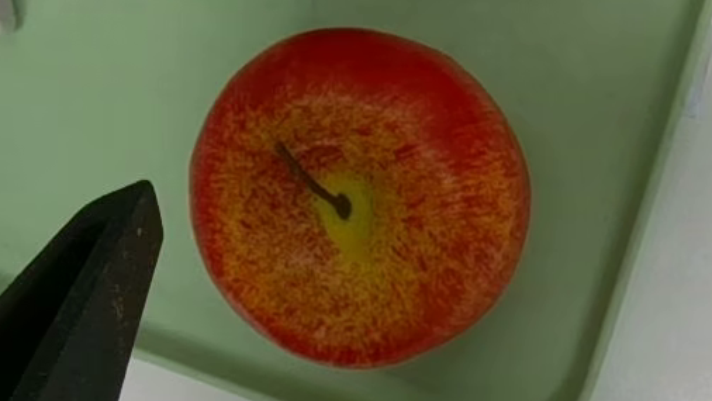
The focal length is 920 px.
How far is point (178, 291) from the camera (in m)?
0.273
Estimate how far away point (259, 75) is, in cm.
19.6
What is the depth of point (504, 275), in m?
0.203
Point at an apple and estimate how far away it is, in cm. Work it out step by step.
Pixel: (358, 177)
Edges: (195, 145), (520, 253)
Span in pixels = sqrt((520 - 195)**2 + (253 - 145)**2) = 342 px
Physical span ~ 7.4 cm
Distance from the camera = focal length * physical span / span in pixels = 920 * 7.4 / 342 = 19.9 cm
